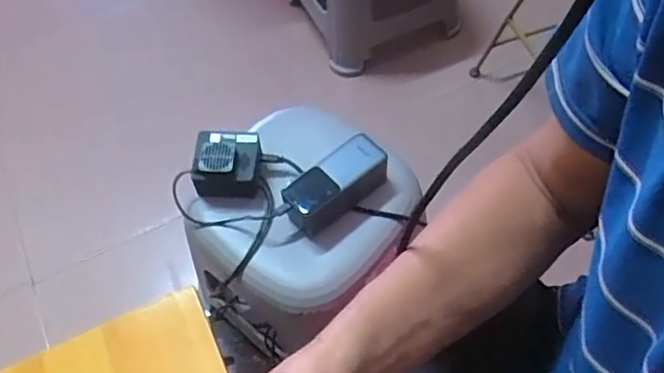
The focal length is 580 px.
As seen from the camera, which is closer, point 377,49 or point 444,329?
point 444,329

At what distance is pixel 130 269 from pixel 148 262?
1.34 inches

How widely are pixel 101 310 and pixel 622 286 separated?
0.938 meters

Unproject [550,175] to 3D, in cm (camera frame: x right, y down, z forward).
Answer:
(15.1, -0.8, 39.8)

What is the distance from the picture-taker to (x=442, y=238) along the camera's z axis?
0.384 m

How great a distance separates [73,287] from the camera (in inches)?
39.76

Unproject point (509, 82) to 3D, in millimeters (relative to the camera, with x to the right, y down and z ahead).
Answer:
(361, -211, 1174)

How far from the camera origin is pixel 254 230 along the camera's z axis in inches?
27.33

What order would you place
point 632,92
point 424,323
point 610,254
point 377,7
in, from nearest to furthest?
point 632,92
point 610,254
point 424,323
point 377,7

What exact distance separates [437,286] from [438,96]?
845 mm

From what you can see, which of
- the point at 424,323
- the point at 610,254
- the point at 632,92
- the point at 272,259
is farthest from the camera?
the point at 272,259

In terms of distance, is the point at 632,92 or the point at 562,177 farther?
the point at 562,177

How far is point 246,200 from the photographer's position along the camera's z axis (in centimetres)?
73.5

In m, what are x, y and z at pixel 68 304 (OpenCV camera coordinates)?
(-0.465, 0.208, 1.020)

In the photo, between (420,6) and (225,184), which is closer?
(225,184)

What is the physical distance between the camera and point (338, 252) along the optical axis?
0.687 m

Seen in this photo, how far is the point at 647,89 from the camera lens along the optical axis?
0.946ft

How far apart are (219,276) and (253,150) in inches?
7.45

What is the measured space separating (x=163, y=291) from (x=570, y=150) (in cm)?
83.6

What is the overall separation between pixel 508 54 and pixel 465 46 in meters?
0.158

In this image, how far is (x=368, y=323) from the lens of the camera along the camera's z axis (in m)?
0.339

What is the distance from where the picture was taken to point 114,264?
3.321ft

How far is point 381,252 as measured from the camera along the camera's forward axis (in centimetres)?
69.4
